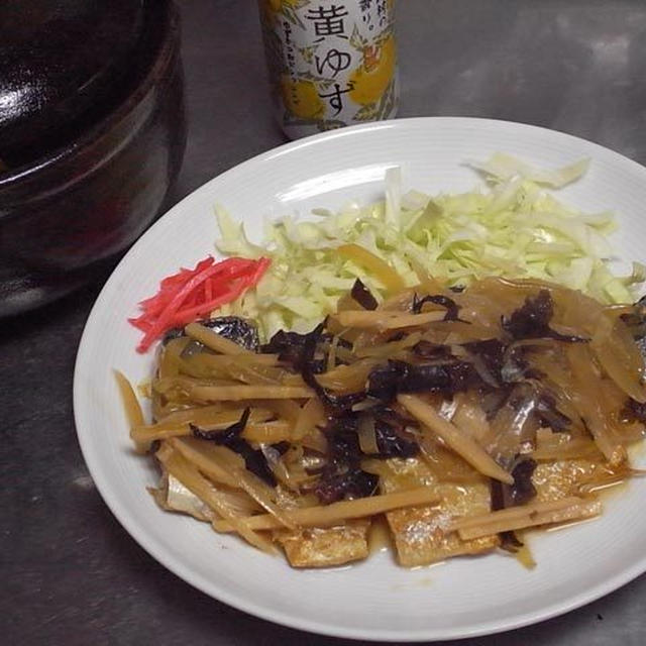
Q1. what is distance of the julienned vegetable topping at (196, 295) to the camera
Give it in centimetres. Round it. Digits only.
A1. 65

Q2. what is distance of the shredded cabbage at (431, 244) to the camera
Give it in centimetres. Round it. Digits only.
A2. 68

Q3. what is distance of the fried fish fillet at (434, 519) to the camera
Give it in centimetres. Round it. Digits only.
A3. 56

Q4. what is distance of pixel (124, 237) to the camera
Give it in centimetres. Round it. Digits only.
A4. 65

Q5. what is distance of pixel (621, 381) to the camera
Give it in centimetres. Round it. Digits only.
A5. 58

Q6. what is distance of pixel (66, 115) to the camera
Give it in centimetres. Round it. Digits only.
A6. 60

